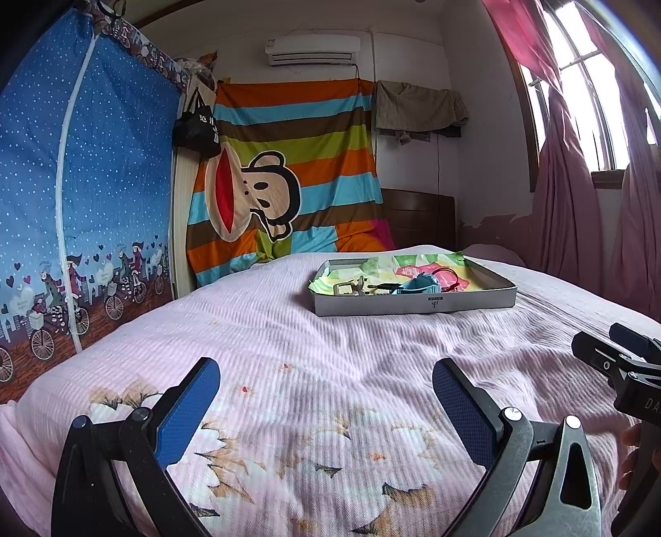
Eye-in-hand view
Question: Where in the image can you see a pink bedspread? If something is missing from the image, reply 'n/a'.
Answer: 289,339

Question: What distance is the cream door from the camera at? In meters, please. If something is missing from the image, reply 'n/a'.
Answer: n/a

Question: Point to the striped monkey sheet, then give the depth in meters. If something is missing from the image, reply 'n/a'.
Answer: 285,178, 1.63 m

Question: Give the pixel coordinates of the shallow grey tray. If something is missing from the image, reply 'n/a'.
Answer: 413,304

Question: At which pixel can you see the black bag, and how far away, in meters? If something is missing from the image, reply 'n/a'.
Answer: 197,128, 1.05 m

